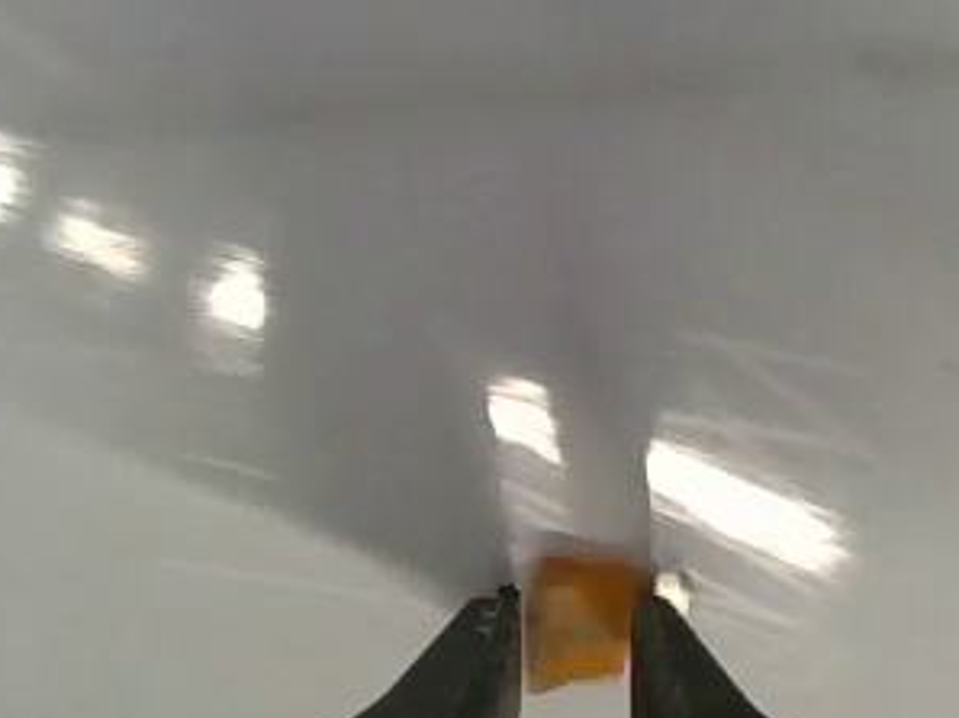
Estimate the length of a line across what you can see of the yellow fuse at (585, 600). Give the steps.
Real size ~ 1.6 cm
Edge pixels: (585, 555), (585, 680)
Size in the image = 680 - 555 = 125 px
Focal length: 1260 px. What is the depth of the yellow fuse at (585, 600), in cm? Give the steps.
Distance from the camera = focal length * real size / size in the image = 1260 * 1.6 / 125 = 16.1 cm
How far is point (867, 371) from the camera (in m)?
0.138
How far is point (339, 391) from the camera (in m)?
0.134
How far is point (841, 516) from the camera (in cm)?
15.1
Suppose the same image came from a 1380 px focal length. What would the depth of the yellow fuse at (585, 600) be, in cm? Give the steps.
Distance from the camera = focal length * real size / size in the image = 1380 * 1.6 / 125 = 17.7 cm
